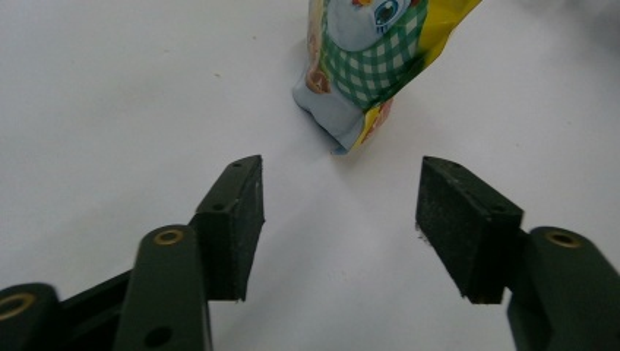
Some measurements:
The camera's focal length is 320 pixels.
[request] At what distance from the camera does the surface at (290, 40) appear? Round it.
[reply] 21 centimeters.
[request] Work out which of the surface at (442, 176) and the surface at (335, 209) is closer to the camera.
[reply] The surface at (442, 176).
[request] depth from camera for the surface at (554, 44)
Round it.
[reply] 28 centimeters.
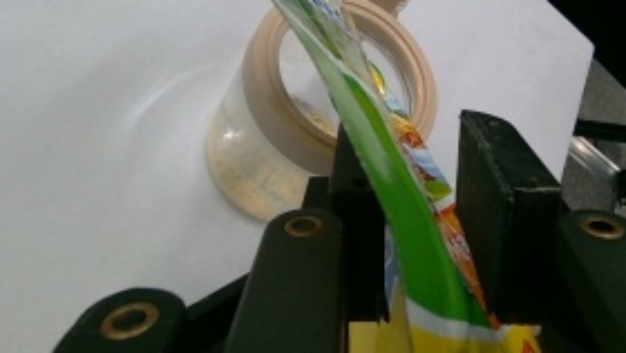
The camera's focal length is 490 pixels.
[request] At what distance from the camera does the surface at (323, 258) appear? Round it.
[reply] 7 centimeters.
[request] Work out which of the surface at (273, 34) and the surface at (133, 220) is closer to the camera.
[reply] The surface at (273, 34).
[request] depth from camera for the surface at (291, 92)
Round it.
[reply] 29 centimeters.
